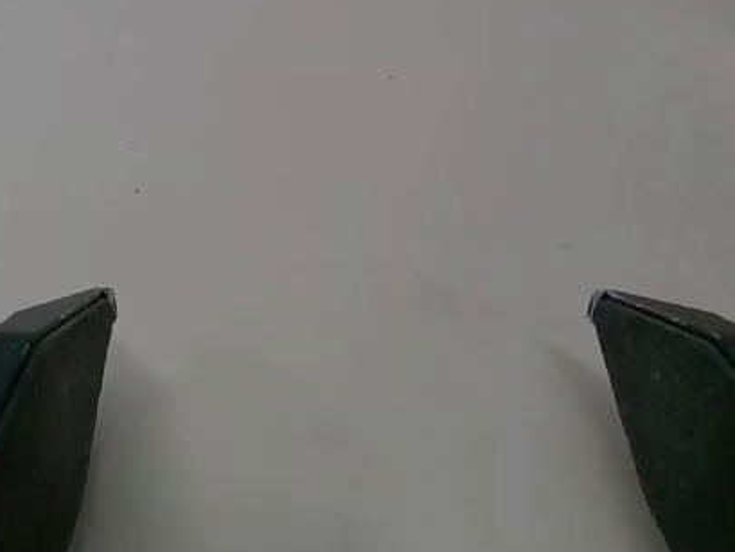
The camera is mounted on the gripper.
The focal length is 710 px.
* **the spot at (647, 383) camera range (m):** 0.093
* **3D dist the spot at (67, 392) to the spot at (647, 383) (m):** 0.072
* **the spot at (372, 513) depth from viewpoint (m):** 0.096
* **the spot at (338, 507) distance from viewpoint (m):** 0.096
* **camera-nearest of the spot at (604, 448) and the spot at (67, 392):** spot at (67, 392)
